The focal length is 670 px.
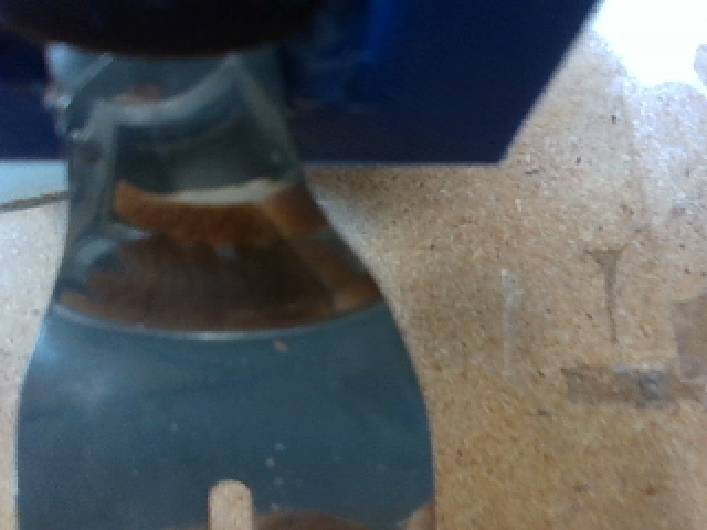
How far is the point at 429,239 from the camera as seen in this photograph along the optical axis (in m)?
0.207

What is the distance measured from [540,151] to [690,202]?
4.5 centimetres

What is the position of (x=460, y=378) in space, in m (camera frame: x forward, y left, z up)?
(0.206, -0.029, -0.036)

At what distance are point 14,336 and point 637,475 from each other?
0.199 meters

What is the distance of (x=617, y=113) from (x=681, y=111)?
1.8 centimetres

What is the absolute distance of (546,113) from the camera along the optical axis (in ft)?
0.666

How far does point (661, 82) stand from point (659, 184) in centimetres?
3.0

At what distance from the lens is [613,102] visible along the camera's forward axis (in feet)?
0.659

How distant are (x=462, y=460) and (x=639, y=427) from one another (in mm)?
53

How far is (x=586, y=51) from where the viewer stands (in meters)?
0.202

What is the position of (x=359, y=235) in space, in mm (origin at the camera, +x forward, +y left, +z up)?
(209, 2, 8)

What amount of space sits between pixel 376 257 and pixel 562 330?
6.0 centimetres

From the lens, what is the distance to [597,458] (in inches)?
7.95

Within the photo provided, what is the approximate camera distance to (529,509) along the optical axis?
8.04 inches

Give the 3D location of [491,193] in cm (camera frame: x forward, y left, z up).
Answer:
(20.5, -3.9, 2.1)

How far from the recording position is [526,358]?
20.4 centimetres

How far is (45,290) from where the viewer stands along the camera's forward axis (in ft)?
0.722

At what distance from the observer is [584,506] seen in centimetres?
20.2
